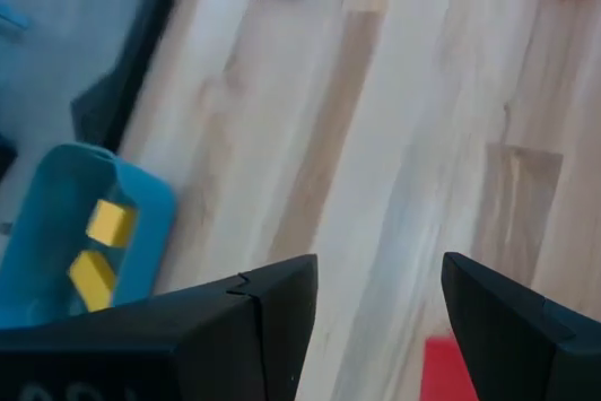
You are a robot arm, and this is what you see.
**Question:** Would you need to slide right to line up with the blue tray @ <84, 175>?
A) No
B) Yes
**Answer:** A

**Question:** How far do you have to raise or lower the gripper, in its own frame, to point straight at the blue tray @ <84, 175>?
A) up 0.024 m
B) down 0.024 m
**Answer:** B

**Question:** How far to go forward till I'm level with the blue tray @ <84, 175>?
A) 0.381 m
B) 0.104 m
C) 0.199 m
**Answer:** C

